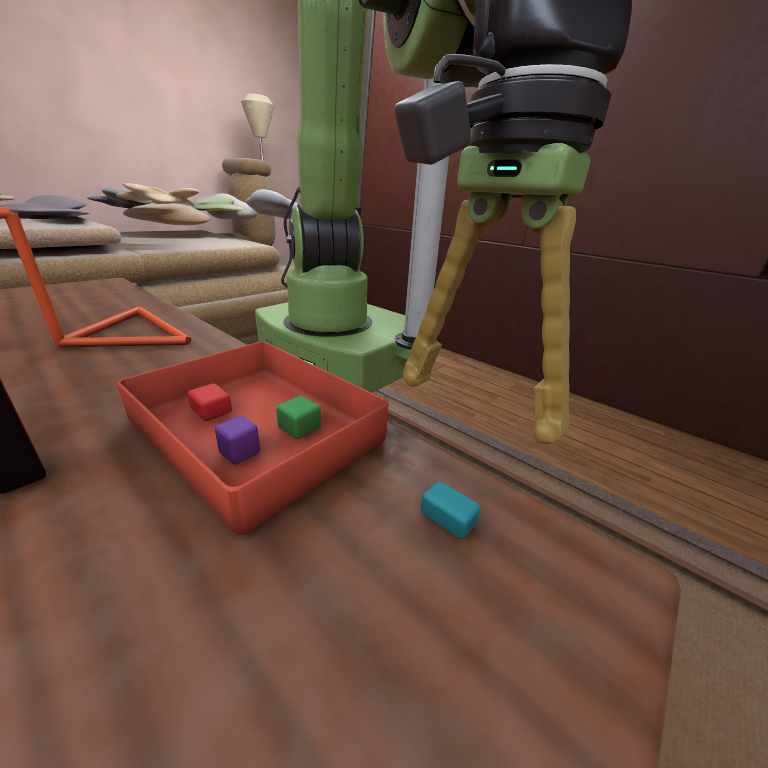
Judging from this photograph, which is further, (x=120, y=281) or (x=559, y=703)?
(x=120, y=281)

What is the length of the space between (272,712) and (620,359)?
2.339 metres

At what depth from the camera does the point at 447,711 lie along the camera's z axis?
0.692 feet

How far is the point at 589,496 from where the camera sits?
1.442 m

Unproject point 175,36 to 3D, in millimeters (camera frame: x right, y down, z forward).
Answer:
(-1600, -2667, 2741)

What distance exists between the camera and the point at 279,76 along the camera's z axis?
11.137ft

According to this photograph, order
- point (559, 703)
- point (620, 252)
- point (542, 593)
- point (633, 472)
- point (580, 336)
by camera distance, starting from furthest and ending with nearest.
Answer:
point (580, 336) → point (620, 252) → point (633, 472) → point (542, 593) → point (559, 703)

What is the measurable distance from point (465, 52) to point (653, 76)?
7.003 ft

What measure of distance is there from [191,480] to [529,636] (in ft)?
1.015

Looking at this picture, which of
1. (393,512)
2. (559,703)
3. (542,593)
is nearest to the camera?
(559,703)

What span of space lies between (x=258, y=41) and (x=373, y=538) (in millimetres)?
4405

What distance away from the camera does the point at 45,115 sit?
2.391 m

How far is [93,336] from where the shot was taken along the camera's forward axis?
0.668 metres

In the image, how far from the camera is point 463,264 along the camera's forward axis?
0.246 meters

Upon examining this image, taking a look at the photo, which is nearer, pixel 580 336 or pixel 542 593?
pixel 542 593

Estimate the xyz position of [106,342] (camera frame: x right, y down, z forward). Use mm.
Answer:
(-485, -73, 624)

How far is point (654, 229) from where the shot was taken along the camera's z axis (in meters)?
1.764

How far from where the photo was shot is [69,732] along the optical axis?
193 mm

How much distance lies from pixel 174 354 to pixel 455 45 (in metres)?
0.592

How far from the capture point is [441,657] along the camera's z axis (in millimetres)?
236

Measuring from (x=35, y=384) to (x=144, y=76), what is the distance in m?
3.441

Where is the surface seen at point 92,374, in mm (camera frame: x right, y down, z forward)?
(-442, -14, 541)
